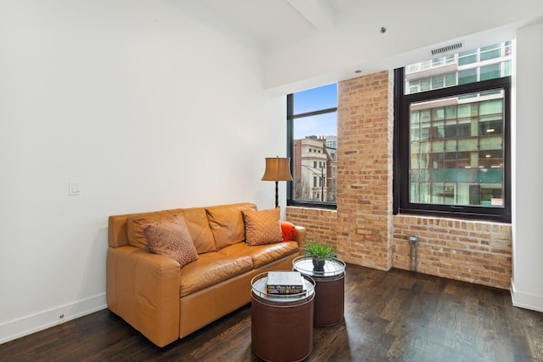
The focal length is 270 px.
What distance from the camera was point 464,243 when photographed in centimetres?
327

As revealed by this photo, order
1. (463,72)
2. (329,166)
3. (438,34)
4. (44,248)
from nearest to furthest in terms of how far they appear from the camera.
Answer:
(44,248)
(438,34)
(463,72)
(329,166)

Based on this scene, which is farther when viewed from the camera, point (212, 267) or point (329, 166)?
point (329, 166)

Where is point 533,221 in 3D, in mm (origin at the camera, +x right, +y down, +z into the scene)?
(2515, 386, 2598)

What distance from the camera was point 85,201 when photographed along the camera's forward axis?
2447mm

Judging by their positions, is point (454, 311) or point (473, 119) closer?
point (454, 311)

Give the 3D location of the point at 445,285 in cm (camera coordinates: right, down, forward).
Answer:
(203, 122, 314)

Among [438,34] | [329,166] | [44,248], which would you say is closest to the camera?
[44,248]

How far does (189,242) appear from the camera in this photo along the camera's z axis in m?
2.43

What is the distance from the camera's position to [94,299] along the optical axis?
2491mm

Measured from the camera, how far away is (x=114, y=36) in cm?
263

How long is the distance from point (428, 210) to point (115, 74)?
408 cm

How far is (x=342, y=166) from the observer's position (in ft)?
13.2

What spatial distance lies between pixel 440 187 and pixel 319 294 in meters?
2.49

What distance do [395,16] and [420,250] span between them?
2932 millimetres

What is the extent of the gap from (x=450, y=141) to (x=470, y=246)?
134cm

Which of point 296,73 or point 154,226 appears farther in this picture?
point 296,73

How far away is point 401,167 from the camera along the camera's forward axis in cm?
387

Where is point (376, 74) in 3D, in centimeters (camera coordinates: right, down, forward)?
(144, -146, 370)

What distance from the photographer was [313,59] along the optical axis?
384 centimetres

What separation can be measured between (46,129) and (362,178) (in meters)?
3.57

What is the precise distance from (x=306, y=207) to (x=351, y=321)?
101 inches

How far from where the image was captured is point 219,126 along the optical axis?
12.1 feet
